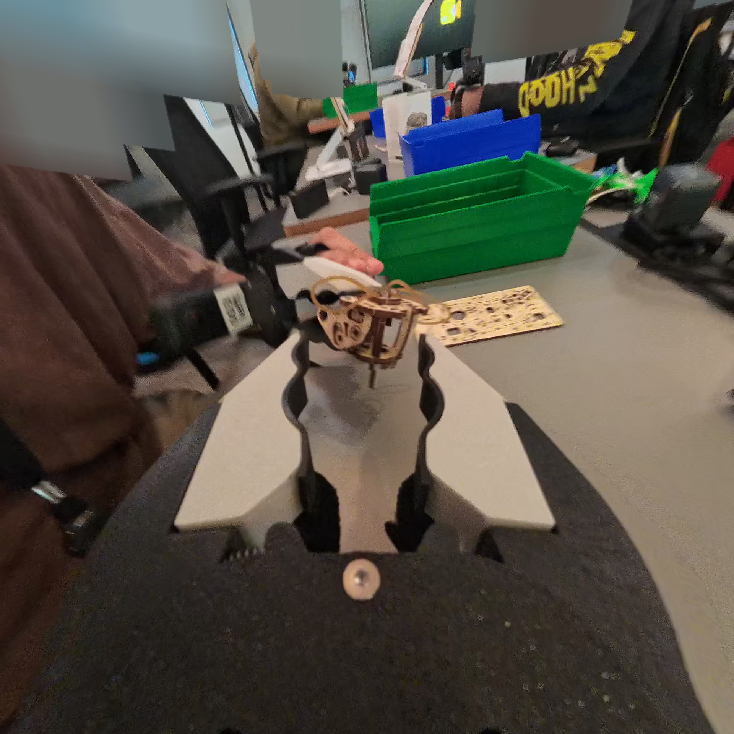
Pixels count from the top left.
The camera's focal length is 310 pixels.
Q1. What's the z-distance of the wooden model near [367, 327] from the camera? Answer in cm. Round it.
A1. 17 cm

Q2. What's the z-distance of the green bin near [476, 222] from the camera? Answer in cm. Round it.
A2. 41 cm

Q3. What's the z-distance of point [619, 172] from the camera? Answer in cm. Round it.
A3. 53 cm

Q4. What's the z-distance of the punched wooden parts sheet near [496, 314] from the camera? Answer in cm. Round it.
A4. 39 cm

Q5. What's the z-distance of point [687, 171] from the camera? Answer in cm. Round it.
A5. 39 cm

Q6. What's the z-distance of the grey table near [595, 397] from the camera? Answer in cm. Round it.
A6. 28 cm

